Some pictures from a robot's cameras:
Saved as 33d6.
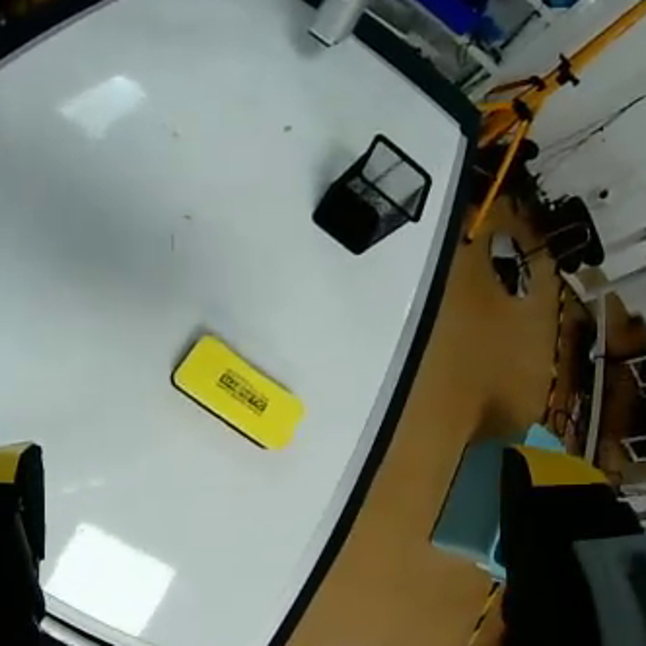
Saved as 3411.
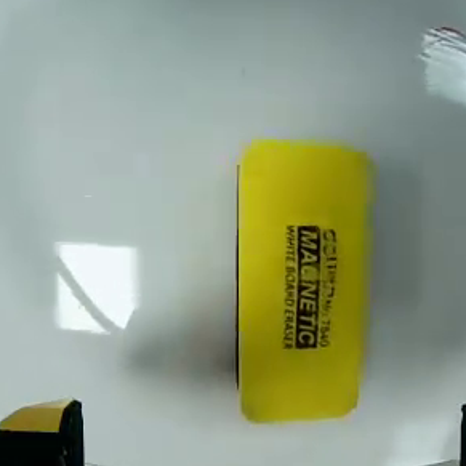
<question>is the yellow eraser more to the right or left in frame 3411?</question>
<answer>right</answer>
